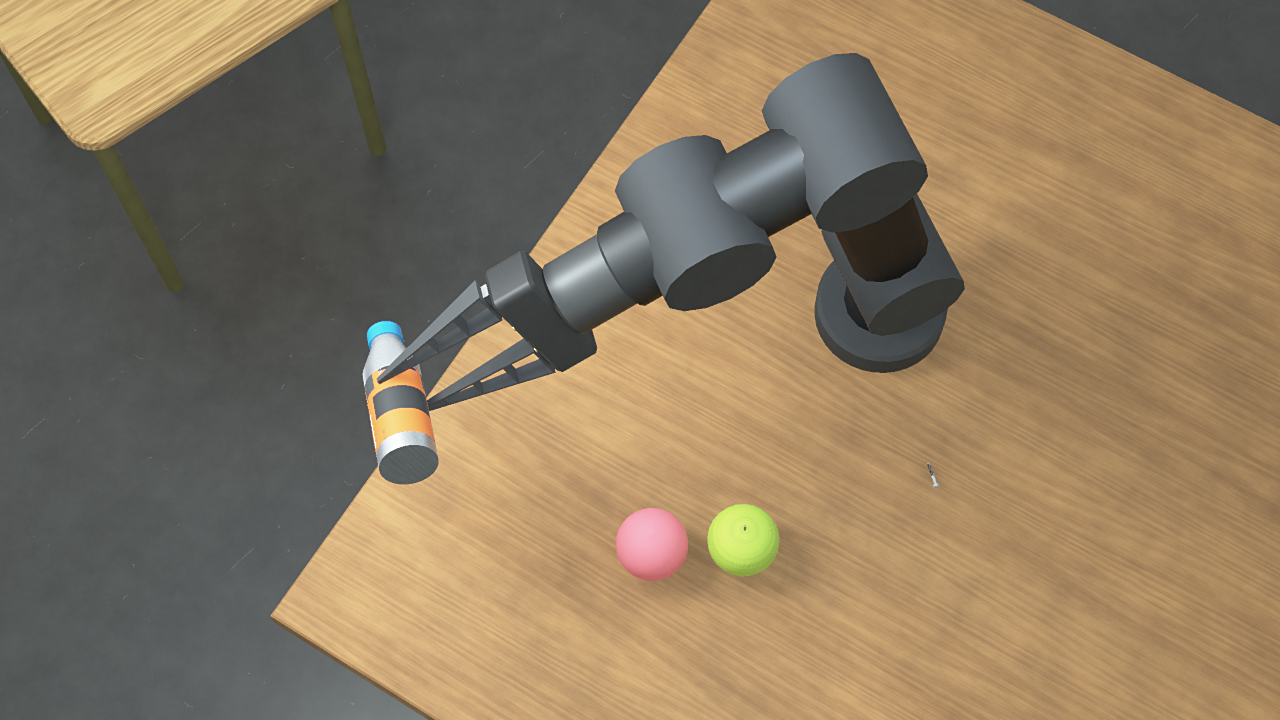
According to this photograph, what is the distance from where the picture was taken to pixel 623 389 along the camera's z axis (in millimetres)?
1852

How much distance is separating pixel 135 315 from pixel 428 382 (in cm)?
46.4

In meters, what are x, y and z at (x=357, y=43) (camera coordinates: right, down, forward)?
(-0.404, -0.453, 2.728)

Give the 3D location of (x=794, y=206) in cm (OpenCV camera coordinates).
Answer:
(12.2, -12.1, 150.1)

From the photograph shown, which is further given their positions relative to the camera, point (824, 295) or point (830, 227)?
point (824, 295)

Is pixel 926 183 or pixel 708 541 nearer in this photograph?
pixel 708 541

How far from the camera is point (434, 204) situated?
2971 mm

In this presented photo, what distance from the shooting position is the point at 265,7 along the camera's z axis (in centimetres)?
257.3

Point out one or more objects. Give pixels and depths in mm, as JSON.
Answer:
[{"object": "ball", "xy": [652, 544], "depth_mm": 1720}]

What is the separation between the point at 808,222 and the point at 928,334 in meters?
0.18

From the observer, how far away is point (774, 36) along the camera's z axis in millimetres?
2013

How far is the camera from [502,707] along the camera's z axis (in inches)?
68.03

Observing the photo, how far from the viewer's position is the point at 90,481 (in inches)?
109.90

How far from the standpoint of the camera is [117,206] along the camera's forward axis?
2.97 metres

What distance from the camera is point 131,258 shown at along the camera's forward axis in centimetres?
293.8

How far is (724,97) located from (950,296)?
0.37 m

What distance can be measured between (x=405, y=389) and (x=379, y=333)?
7.9cm

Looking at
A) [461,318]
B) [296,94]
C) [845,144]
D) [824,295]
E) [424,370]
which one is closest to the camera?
[845,144]
